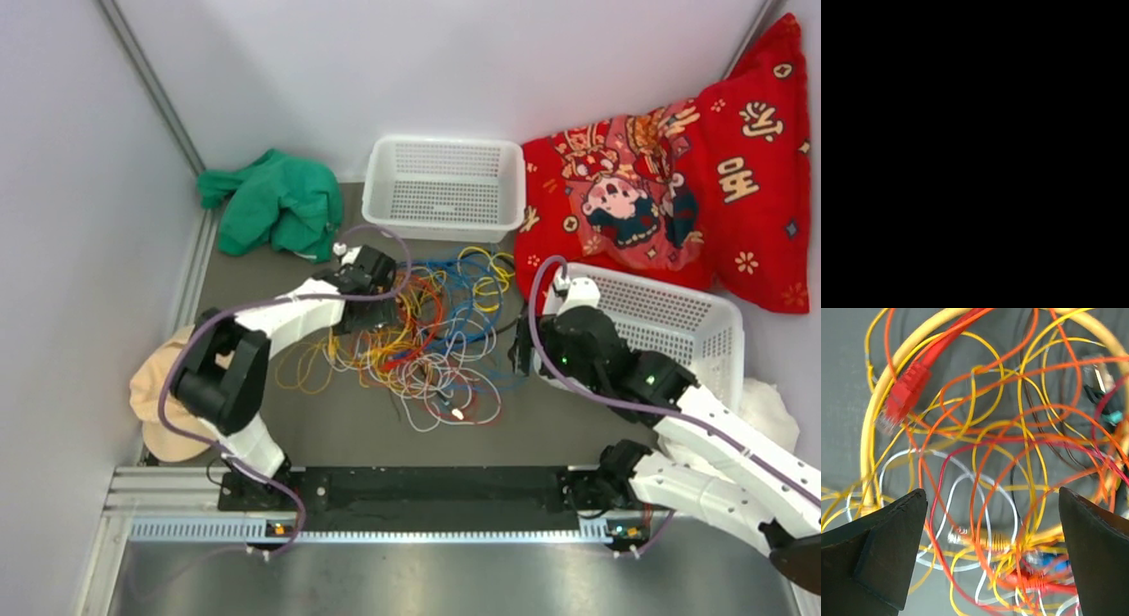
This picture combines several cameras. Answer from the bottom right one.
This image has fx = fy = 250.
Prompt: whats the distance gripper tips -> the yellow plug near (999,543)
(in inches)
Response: 2.2 in

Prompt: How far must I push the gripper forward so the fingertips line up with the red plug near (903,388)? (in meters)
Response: 0.033 m

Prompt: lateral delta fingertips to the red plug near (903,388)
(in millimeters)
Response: left: 47 mm

